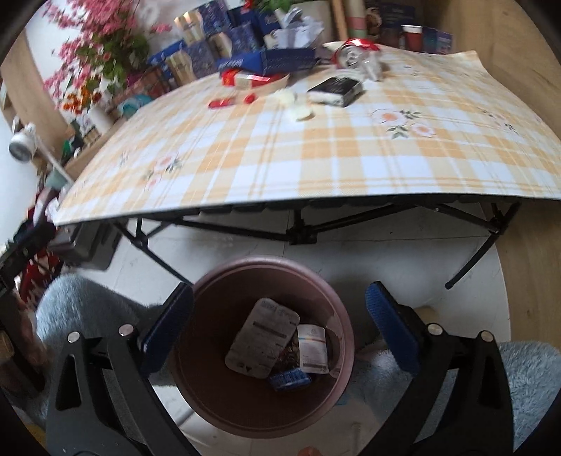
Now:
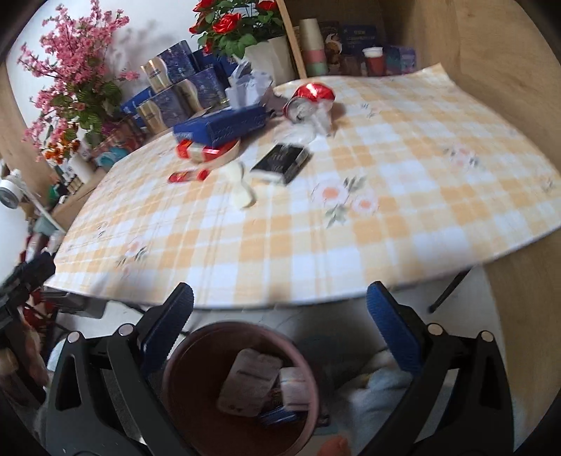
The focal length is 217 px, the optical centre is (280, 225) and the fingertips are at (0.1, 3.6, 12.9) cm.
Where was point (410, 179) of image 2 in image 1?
[458, 121]
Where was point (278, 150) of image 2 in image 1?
[334, 80]
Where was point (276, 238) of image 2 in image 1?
[342, 142]
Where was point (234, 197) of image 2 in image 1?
[290, 111]
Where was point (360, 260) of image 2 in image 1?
[429, 168]
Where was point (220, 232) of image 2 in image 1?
[276, 137]
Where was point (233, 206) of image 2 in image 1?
[289, 118]
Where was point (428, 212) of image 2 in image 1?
[479, 147]
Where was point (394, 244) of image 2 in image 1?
[456, 162]
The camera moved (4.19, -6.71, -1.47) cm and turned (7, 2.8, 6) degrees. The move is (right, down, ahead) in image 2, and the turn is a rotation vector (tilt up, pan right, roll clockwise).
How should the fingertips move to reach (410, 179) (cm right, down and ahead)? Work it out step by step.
Match in image 1: (458, 121)
Lens distortion: too large to triangulate
Depth: about 20.0 cm
Right of the camera: about 14.0 cm
Down from the camera: about -5.0 cm
Offset = (right, down, depth) - fingertips = (14.0, -5.0, 20.0) - (0.1, 3.6, 12.9) = (13.9, -8.6, 7.1) cm
Between the fingers? no
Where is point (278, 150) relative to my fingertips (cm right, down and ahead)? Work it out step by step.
Match in image 1: (334, 80)
Lens distortion: too large to triangulate
Depth: about 26.8 cm
Right of the camera: about -0.3 cm
Down from the camera: about -9.7 cm
Offset = (right, down, depth) - fingertips = (-0.3, -9.7, 26.8) - (0.1, 3.6, 12.9) = (-0.4, -13.3, 13.9) cm
Between the fingers? no
